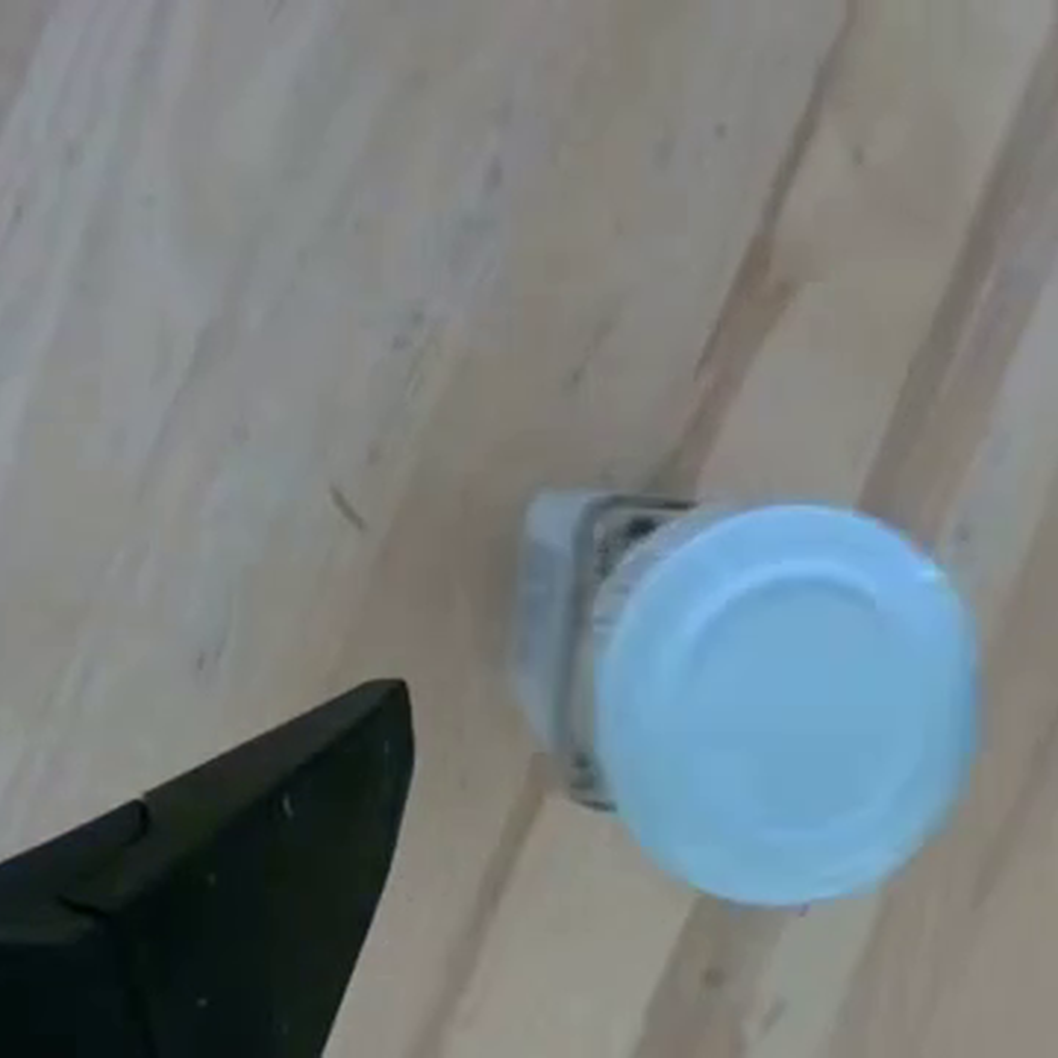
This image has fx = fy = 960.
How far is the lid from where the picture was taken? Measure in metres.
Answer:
Approximately 0.10 meters
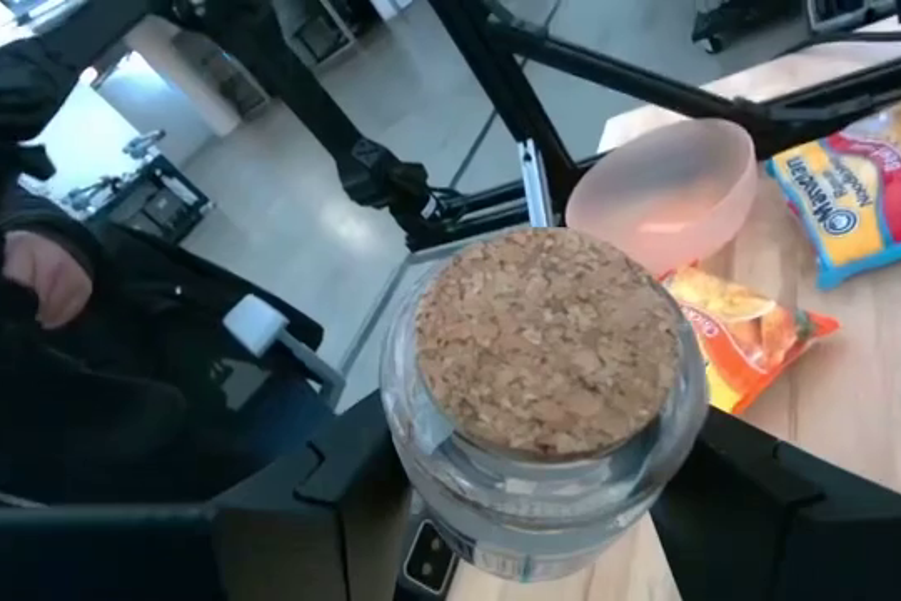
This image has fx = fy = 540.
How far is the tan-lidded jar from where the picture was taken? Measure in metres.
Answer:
Approximately 0.07 meters
